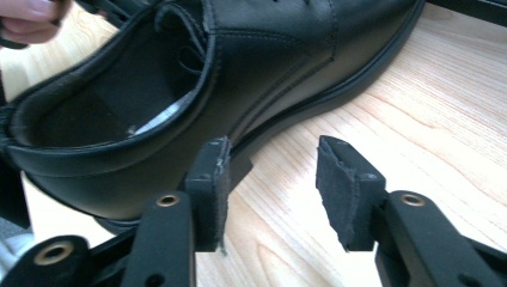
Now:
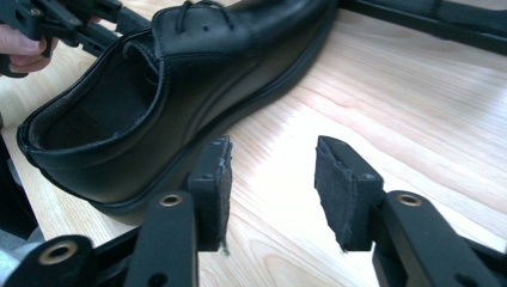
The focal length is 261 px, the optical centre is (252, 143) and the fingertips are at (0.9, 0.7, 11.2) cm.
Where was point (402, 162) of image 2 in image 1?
out of view
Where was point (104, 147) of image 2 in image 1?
[116, 152]
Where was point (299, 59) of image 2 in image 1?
[374, 58]
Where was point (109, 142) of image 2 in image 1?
[123, 146]
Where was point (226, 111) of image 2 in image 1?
[277, 116]
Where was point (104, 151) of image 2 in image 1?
[116, 157]
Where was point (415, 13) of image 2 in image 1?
out of view
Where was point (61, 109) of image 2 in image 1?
[66, 89]
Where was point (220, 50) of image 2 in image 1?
[290, 32]
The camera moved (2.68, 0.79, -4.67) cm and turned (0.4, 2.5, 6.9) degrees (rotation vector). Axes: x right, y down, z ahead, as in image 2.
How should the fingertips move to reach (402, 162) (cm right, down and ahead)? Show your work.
Match in image 1: out of view, so can't triangulate
Depth ≈ 18.1 cm
Right of the camera = (x − centre x) × depth ÷ focal length = (402 − 252) × 18.1 ÷ 261 = 10.4 cm
Down from the camera = (y − centre y) × depth ÷ focal length = (162 − 143) × 18.1 ÷ 261 = 1.3 cm
Offset = (right, down, depth) − fingertips = (10.4, 1.3, 18.1) − (0.9, 0.7, 11.2) = (9.5, 0.6, 6.9) cm
Between the fingers? no
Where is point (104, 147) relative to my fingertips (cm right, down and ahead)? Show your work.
Match in image 1: (116, 152)
Lens distortion: small
With the camera's turn undone = (116, 152) rotated by (-0.4, -2.5, -6.9) degrees = (103, 171)
Shift in y = 171 − 147 = 24 px
Pixels from centre = 171 − 143 = 28 px
Depth = (focal length × move down − pixels from centre × move ahead) ÷ shift = (261 × 0.79 − 28 × (-4.67)) ÷ 24 = (206.19 − (-130.76)) ÷ 24 = 336.95 ÷ 24 = 14.0 cm
Right of the camera = (x − centre x) × depth ÷ focal length = (104 − 252) × 14.0 ÷ 261 = -7.9 cm
Down from the camera = (y − centre y) × depth ÷ focal length = (147 − 143) × 14.0 ÷ 261 = 0.2 cm
Offset = (right, down, depth) − fingertips = (-7.9, 0.2, 14.0) − (0.9, 0.7, 11.2) = (-8.8, -0.5, 2.8) cm
Between the fingers? no
